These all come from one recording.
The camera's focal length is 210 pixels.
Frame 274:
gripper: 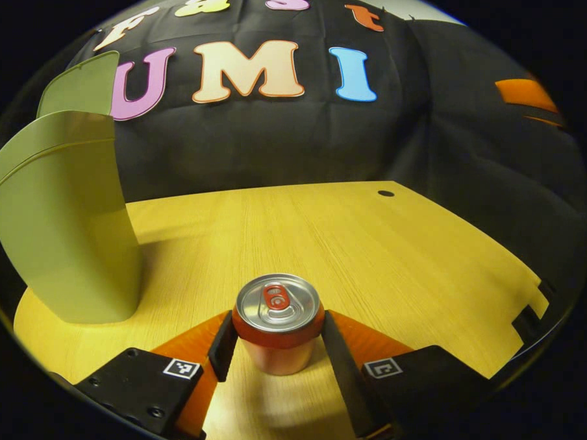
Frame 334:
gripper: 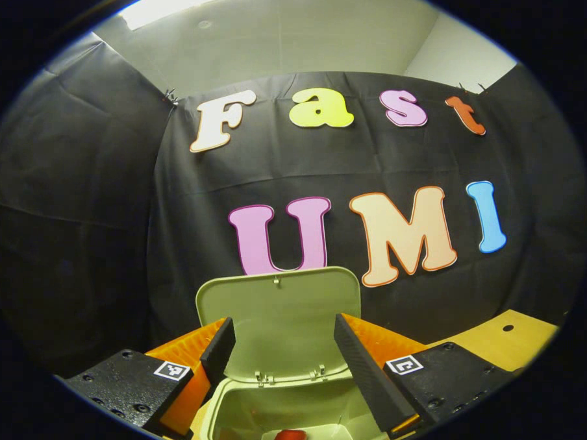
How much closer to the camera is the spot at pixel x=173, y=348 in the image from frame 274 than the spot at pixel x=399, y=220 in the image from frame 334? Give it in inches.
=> 19.2 inches
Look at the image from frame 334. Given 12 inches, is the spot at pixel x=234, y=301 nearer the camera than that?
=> yes
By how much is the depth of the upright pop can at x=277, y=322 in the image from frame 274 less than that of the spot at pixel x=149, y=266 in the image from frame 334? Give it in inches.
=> 19.3 inches
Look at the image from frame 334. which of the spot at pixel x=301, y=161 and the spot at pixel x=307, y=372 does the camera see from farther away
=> the spot at pixel x=301, y=161
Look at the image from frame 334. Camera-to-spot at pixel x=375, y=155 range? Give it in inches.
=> 24.3 inches
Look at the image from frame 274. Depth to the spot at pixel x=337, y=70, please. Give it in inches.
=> 20.6 inches
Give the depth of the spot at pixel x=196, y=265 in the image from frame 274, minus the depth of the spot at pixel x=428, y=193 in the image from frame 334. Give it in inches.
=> -10.5 inches
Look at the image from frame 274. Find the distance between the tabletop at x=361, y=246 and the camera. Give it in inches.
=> 13.9 inches
